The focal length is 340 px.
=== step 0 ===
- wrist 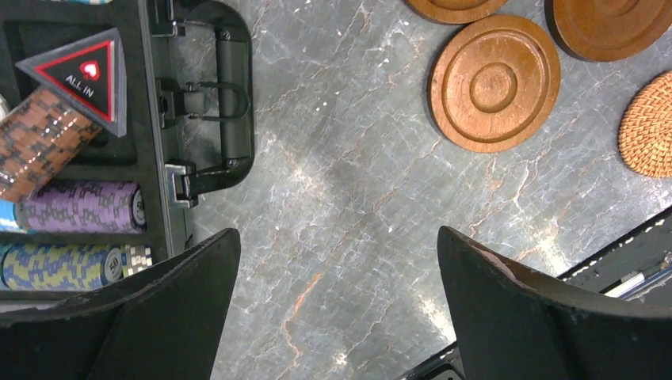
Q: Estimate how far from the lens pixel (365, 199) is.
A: 317 mm
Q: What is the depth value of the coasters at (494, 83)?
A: 283 mm
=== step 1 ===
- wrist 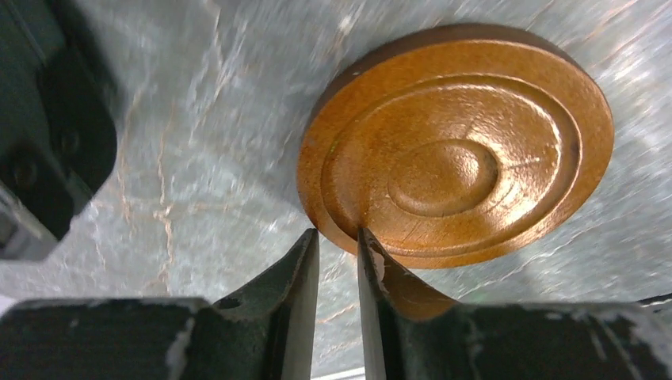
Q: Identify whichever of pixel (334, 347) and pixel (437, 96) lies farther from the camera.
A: pixel (334, 347)
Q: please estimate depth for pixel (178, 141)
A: 130 mm
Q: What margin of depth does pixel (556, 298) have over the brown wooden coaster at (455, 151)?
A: 83 mm
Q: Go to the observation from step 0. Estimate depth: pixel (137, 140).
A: 237 mm
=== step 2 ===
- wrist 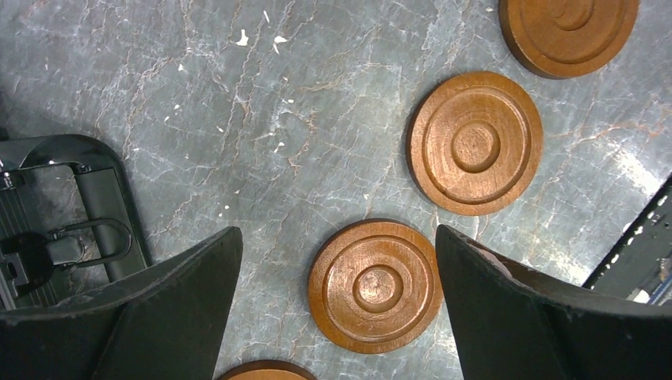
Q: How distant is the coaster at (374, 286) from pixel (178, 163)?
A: 172 mm
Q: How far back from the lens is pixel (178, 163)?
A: 241 mm
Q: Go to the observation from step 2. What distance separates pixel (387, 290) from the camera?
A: 272 mm
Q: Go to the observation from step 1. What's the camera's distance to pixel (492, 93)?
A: 102 mm
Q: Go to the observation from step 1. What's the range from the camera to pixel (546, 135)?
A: 112 mm
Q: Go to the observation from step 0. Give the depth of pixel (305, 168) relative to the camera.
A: 304 mm
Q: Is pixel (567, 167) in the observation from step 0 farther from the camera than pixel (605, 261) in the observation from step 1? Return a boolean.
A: true
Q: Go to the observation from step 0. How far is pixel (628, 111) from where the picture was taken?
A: 301 mm
